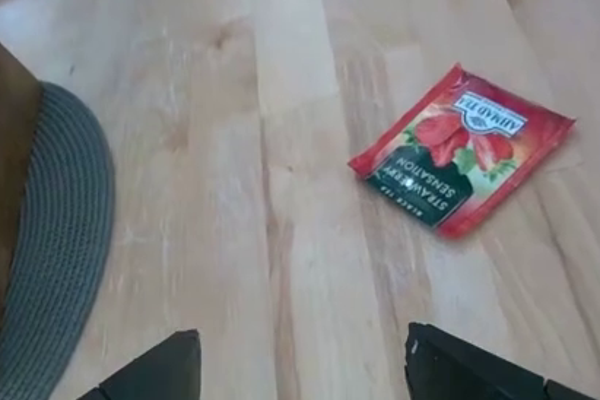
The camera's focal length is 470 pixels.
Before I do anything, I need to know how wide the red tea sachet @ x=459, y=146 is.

approximately 7.4 centimeters

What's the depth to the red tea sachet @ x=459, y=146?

approximately 21.5 centimeters

